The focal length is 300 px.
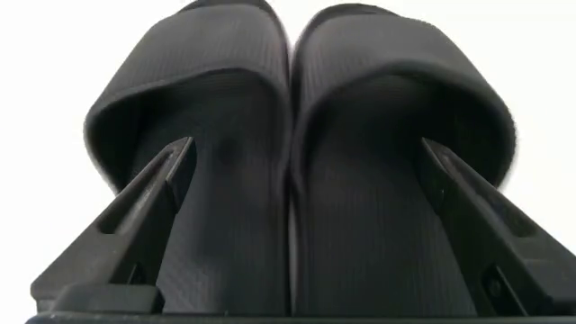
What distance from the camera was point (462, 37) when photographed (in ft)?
0.74

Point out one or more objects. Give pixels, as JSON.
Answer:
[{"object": "black slippers", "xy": [225, 108]}]
